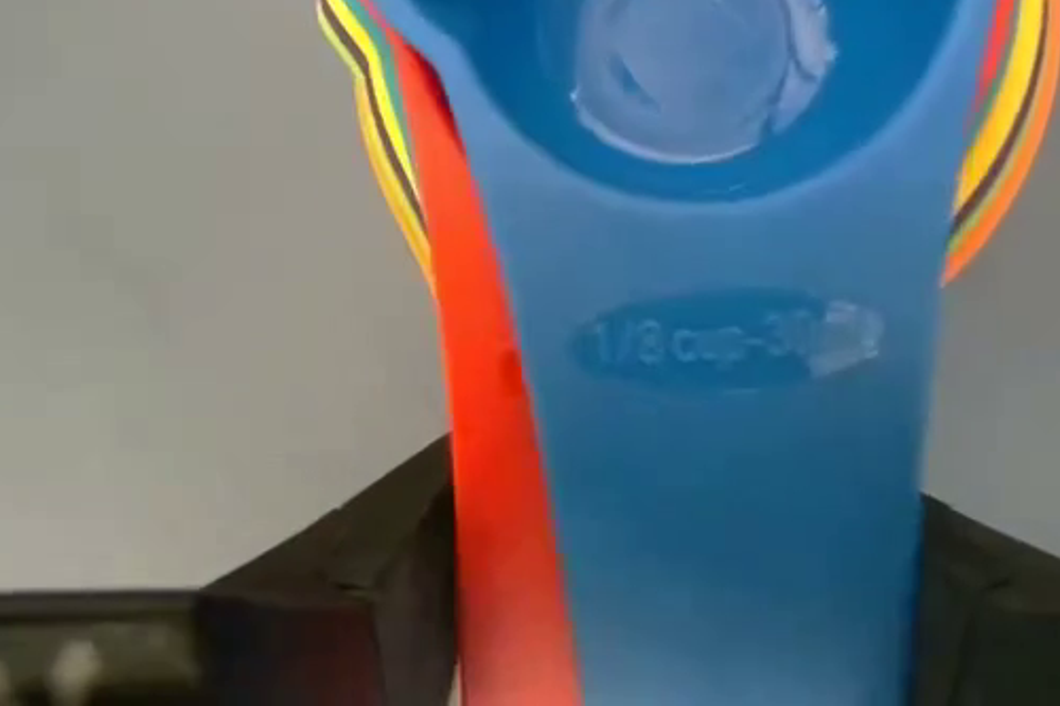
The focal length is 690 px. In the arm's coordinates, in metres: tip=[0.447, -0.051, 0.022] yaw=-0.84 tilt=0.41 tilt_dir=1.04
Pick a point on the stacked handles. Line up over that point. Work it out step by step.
Stacked handles: at (726, 473)
Going straight down, the gripper lands at: (624, 450)
Error right in the image ≈ 0.013 m
Error up in the image ≈ 0.002 m
Image right, in the arm's axes = (cos(yaw), sin(yaw)) = (cos(-0.84), sin(-0.84)) = (0.667, -0.745)
Image up, in the arm's axes = (-sin(yaw), cos(yaw)) = (0.745, 0.667)
Move = error right × image right + error up × image up = 0.013 × (0.667, -0.745) + 0.002 × (0.745, 0.667) = (0.010, -0.008) m
New position = tip + move = (0.447, -0.051) + (0.010, -0.008) = (0.457, -0.059) m
Length of the move = √(0.010² + (-0.008)²) = 0.013 m
Lined up already (within 0.02 m)? 0.013 < 0.02, so yes
